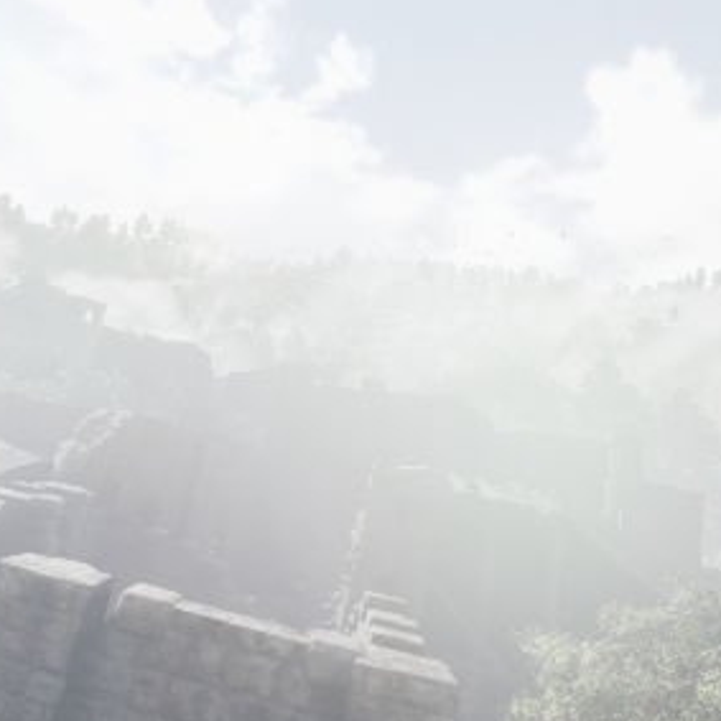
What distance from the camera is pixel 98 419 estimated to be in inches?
1848

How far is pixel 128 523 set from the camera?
29.9 m

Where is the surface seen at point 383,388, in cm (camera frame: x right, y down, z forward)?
(120, 134, 4673)

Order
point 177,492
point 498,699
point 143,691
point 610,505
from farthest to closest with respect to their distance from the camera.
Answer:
point 610,505 > point 177,492 > point 498,699 > point 143,691

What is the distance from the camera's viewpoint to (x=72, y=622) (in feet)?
34.8

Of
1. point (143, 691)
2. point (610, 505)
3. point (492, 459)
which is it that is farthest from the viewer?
point (610, 505)

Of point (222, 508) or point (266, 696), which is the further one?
point (222, 508)

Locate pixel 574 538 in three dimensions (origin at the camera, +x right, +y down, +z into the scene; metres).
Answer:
(8.04, 6.51, 32.83)

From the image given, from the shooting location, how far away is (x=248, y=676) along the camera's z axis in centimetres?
1089

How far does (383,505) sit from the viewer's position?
30880mm

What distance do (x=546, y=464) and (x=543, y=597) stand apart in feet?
73.3

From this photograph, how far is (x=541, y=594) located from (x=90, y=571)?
23.8 meters

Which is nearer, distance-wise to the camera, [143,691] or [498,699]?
[143,691]

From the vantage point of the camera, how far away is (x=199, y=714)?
10.8 metres

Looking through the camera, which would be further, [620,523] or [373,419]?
[373,419]

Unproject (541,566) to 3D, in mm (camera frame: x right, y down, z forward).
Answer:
(6704, 7475, 32600)

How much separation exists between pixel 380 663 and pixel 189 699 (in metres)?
2.40

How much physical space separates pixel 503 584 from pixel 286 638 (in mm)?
22867

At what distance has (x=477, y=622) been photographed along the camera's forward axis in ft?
98.9

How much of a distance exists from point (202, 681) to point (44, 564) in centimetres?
261

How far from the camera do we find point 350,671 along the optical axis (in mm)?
10878

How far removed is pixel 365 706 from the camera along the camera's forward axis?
34.7ft

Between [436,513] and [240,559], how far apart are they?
58.6 ft
